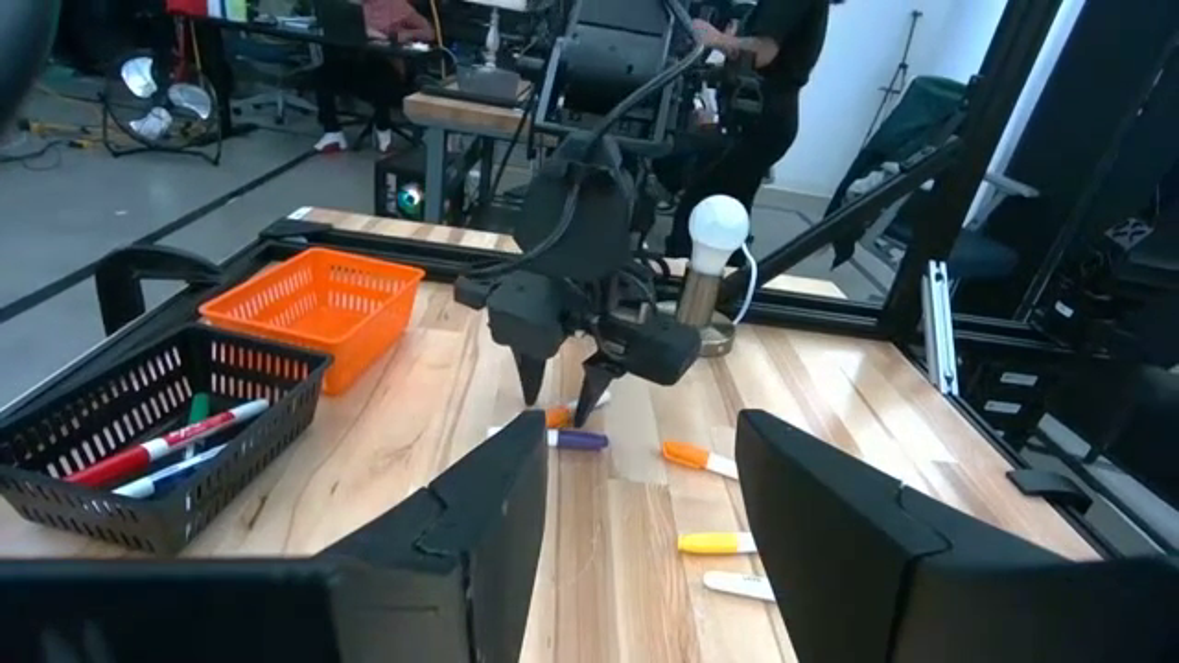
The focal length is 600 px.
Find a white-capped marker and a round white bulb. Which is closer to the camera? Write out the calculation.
White-capped marker: pixel (734, 582), depth ≈ 35.2 cm
Round white bulb: pixel (719, 221), depth ≈ 56.7 cm
Compare the depths: 35.2 < 56.7
Answer: white-capped marker
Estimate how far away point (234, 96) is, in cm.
386.0
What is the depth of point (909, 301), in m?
0.684
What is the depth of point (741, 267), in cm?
66.1
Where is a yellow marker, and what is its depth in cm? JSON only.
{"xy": [710, 542], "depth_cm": 37.4}
